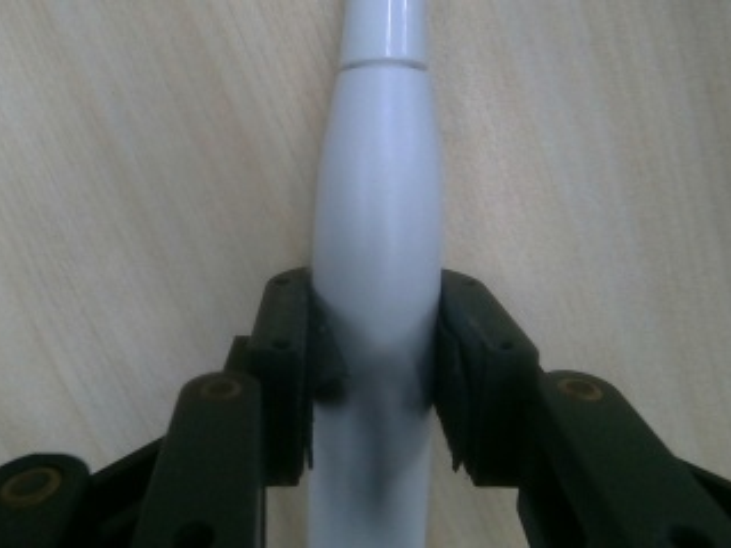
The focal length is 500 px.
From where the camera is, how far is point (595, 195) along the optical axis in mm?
113

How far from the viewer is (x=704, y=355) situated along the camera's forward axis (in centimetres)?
12.5

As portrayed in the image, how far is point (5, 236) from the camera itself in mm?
103

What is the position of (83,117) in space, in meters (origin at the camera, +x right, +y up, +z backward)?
(-0.059, 0.033, -0.099)

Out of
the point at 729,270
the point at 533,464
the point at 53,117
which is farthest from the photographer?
the point at 729,270

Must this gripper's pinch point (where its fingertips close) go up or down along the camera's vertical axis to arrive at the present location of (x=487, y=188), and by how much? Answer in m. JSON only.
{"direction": "up", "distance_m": 0.025}

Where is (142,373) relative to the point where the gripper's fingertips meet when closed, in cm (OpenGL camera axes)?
(-5.2, -1.7, 0.0)

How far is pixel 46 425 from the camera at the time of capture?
0.114 metres

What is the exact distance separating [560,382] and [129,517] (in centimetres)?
6.0

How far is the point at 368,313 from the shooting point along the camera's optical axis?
8.4cm

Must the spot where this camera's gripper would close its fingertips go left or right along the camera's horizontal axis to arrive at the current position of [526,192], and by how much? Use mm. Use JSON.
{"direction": "right", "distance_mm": 36}

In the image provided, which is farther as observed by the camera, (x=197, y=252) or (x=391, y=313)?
(x=197, y=252)

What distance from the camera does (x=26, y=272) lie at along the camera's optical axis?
0.345ft

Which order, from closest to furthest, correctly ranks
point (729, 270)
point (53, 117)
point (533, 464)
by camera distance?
point (533, 464) → point (53, 117) → point (729, 270)

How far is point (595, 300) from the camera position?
0.389 ft

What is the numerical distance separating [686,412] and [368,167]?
0.342ft

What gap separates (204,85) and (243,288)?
4.4cm

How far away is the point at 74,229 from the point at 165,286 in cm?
2.3

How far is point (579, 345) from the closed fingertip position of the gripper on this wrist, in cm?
5.2

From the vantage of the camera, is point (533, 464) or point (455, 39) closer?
point (533, 464)

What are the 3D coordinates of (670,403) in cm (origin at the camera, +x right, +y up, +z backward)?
(7.4, -3.1, -12.7)

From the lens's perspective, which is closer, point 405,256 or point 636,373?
point 405,256

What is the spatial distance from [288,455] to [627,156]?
94 mm

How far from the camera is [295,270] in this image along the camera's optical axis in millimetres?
110

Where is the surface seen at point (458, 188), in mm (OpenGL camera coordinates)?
(20, 19, -109)

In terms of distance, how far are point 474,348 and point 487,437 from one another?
13 mm

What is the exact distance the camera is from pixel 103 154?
0.331 feet
